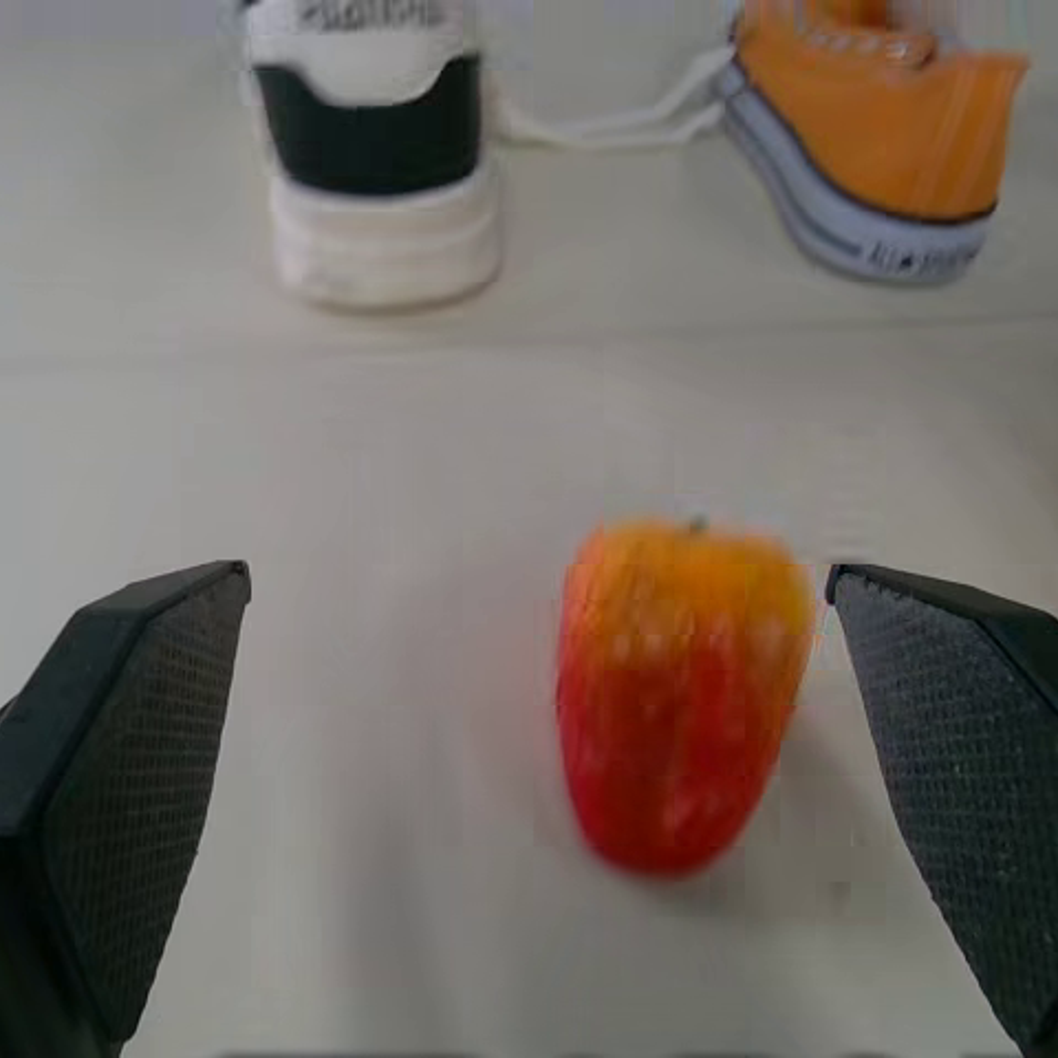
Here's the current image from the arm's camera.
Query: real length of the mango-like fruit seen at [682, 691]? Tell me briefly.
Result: The actual length of the mango-like fruit seen at [682, 691] is close to 2.7 inches.
